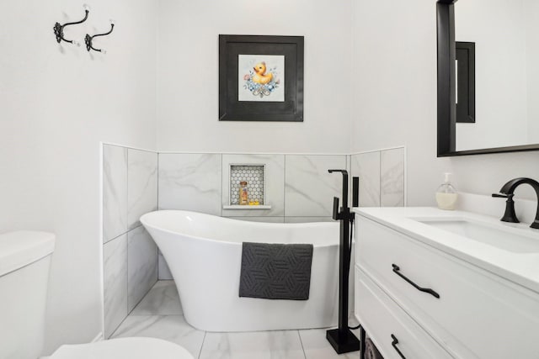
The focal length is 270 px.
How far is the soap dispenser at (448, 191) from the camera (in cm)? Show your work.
Opposite edges: (447, 172), (447, 209)
Physical size ~ 16.6 cm
Apparent size = 209 - 172 = 37 px
Distance = focal length * physical size / apparent size = 270 * 16.6 / 37 = 121.1 cm
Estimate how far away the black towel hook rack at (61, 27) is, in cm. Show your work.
Opposite edges: (53, 31), (89, 14)
Physical size ~ 17.7 cm
Apparent size = sqrt((89 - 53)**2 + (31 - 14)**2) = 40 px
Distance = focal length * physical size / apparent size = 270 * 17.7 / 40 = 119.5 cm
